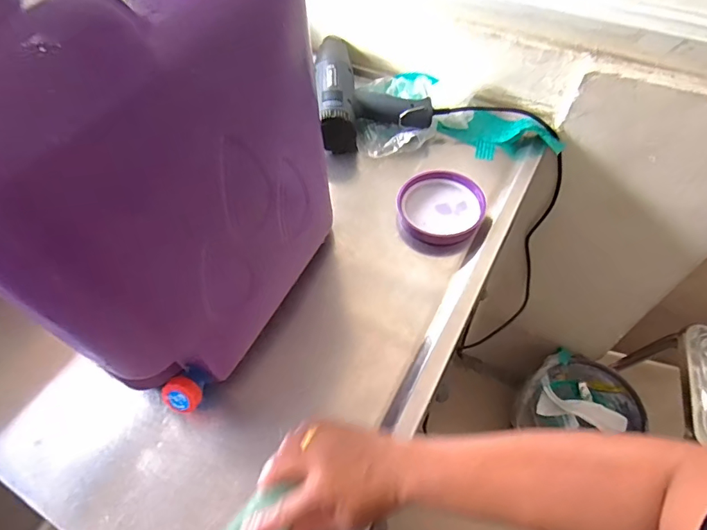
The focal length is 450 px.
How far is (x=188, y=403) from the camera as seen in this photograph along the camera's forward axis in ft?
1.526

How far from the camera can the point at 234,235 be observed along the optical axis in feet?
1.280

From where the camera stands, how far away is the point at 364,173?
715 mm

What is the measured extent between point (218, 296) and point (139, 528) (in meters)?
0.245

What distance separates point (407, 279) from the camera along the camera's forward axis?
58.2cm

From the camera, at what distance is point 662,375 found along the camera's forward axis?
130.3 centimetres

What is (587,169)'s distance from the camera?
73.3 cm

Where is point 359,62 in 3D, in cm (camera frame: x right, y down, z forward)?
(1.0, -35.7, 80.0)

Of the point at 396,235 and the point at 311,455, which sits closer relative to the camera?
the point at 311,455

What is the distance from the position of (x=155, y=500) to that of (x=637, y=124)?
771mm

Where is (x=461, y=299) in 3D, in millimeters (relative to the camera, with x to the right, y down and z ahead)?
(128, 42, 541)

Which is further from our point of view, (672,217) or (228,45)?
(672,217)

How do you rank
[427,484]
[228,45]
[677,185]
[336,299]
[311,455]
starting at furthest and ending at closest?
[677,185] > [336,299] > [311,455] > [427,484] > [228,45]

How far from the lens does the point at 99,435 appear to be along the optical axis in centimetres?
48.6

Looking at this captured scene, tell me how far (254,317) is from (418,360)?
0.190m

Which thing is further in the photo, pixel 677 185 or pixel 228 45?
pixel 677 185

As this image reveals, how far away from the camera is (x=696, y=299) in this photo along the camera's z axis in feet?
3.745

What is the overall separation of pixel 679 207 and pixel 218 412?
742mm

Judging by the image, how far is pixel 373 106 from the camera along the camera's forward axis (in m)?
0.697

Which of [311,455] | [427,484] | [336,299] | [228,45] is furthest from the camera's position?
[336,299]

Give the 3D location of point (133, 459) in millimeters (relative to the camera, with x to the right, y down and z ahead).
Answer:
(-230, 204, 475)

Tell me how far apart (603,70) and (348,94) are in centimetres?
35.6

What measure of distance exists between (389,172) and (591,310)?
61.2 cm
